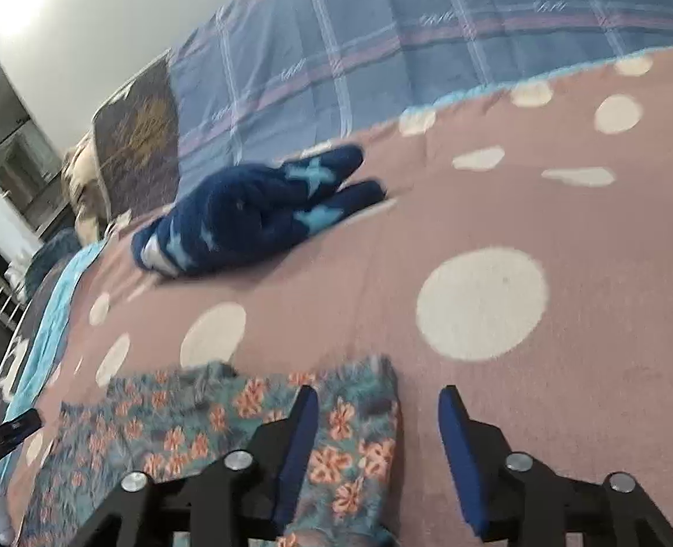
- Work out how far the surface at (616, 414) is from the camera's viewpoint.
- The depth is 4 in.
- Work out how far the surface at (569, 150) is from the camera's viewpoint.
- The depth is 13 in.
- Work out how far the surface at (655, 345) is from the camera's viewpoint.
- The depth is 4 in.
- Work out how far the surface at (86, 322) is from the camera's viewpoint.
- The depth is 24 in.
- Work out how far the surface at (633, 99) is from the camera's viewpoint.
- The depth is 12 in.
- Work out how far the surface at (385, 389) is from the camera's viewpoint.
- The depth is 6 in.
